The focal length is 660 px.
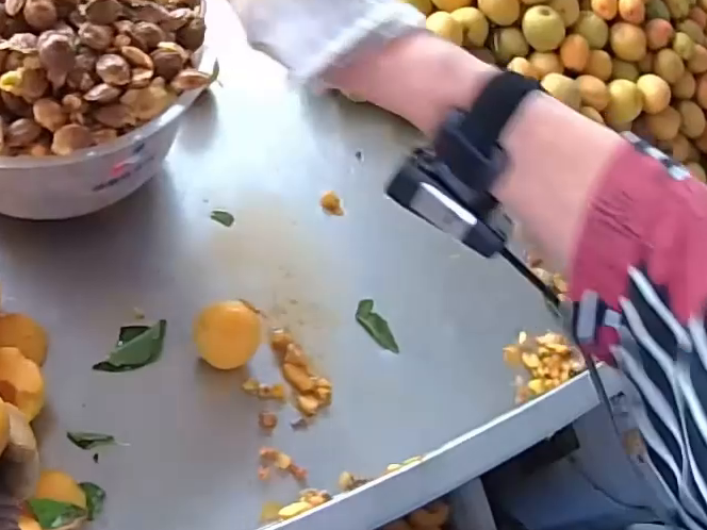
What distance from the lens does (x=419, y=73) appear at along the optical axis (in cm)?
29.6

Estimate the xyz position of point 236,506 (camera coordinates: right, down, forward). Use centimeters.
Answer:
(-7.2, 15.8, 40.3)

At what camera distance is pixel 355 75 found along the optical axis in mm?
304

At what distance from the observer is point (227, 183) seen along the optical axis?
0.552 meters

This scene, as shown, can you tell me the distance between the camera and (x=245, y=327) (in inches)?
17.02

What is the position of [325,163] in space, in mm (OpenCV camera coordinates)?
(-23, -92, 594)

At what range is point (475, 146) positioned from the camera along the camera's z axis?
0.962 feet

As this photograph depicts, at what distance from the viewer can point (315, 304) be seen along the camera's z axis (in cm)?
49.9

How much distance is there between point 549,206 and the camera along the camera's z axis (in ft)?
0.924

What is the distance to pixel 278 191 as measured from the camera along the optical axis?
0.554 metres

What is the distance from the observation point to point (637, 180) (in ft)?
0.842

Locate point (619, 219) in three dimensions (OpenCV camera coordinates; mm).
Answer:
(113, -21, 258)
